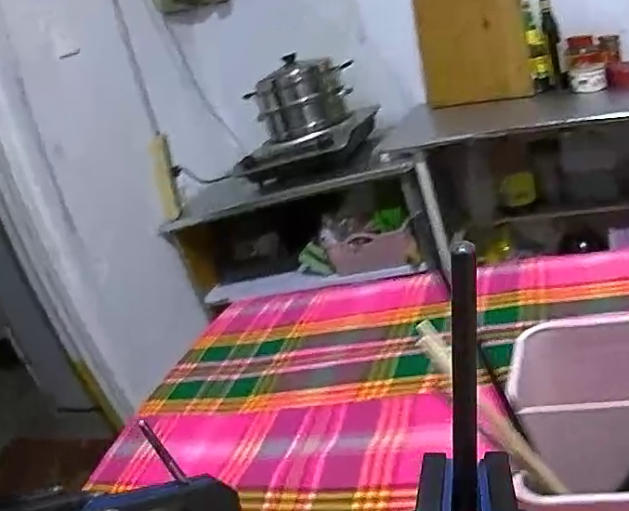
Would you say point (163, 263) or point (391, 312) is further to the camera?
point (163, 263)

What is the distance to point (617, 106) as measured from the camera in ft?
3.740

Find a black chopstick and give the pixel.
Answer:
(461, 356)

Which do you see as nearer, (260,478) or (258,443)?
(260,478)

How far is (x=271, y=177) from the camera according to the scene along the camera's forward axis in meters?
1.492

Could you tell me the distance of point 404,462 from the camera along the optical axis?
16.41 inches

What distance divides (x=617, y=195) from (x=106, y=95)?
144.1cm

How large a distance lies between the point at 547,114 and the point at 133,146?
1077 mm

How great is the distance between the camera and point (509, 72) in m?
1.476

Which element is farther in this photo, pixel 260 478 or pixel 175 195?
pixel 175 195

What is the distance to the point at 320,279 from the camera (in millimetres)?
1529

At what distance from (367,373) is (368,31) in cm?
137.4

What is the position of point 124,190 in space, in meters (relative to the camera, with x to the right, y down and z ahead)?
(-0.520, -0.182, 1.492)

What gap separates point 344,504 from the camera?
404 millimetres

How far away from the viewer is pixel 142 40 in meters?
1.566

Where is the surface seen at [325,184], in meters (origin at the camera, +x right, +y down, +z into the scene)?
(0.023, -0.168, 1.362)

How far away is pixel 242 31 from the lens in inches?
70.69

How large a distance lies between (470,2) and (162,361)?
1324 mm
